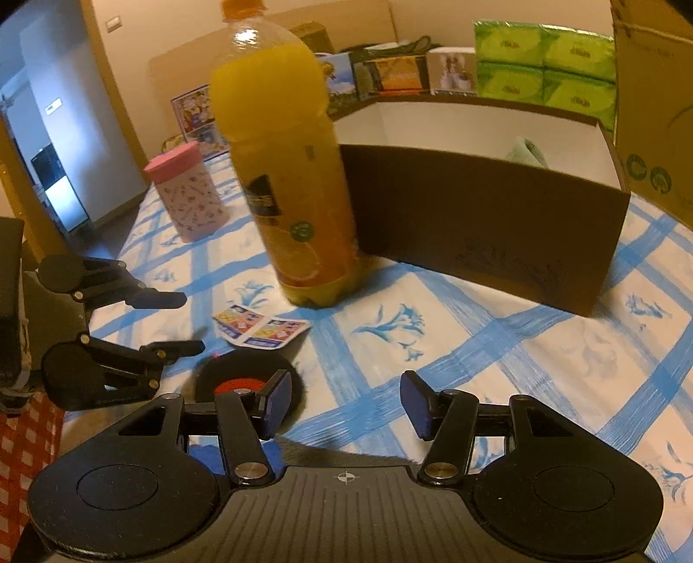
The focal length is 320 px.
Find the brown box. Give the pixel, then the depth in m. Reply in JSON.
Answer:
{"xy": [476, 225], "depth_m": 0.233}

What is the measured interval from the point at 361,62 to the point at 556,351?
32.74 inches

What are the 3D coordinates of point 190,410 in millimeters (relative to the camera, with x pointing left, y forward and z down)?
(50, 90, 36)

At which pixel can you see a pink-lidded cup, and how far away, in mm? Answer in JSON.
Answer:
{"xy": [190, 195], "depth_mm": 408}

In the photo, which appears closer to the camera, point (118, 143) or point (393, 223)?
point (393, 223)

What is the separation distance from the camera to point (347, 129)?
410 millimetres

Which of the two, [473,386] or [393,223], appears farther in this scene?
[393,223]

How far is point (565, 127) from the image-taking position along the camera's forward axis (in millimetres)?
301

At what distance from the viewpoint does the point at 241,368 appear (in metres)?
0.238

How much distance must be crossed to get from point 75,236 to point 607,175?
11.777 ft

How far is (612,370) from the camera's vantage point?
0.177 metres

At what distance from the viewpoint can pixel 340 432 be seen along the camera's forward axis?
201 mm

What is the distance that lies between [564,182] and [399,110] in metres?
0.349

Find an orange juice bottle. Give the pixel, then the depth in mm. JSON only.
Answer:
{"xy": [294, 173], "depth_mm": 214}

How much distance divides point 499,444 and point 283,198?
0.220 metres

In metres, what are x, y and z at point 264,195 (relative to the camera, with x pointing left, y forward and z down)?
(0.060, 0.224, -0.075)

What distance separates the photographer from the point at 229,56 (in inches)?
6.72

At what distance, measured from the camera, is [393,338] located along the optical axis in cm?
24.9

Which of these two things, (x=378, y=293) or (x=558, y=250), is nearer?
(x=558, y=250)

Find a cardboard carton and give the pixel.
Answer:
(650, 87)

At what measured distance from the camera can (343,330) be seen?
268mm
